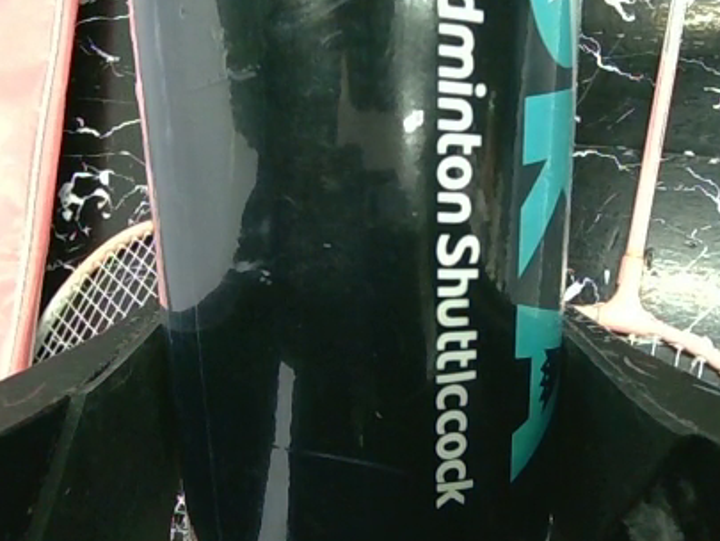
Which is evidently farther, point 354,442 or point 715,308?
point 715,308

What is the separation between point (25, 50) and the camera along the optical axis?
427 millimetres

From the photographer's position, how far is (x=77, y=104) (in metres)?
0.44

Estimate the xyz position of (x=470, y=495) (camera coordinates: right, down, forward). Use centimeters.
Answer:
(1.5, 3.1, 9.9)

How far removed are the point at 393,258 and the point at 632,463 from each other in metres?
0.04

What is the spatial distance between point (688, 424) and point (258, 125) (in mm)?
61

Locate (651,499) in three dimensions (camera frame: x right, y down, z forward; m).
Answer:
(0.035, 0.028, 0.085)

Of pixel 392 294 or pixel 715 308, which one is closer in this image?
pixel 392 294

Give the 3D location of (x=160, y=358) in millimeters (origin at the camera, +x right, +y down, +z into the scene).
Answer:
(-34, 15, 120)

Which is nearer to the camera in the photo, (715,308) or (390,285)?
(390,285)

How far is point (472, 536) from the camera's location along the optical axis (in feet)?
0.33

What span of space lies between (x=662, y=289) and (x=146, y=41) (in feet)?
0.86

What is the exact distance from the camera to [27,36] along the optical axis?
1.407ft

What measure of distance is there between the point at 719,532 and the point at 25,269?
1.315 ft

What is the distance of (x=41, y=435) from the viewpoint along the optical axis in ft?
0.26

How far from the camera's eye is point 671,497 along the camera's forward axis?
0.08 m

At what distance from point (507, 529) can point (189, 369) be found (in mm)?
53

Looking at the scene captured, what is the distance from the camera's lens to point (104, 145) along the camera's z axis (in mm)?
426

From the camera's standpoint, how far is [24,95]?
42.2 cm

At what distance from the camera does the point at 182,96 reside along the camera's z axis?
87 millimetres
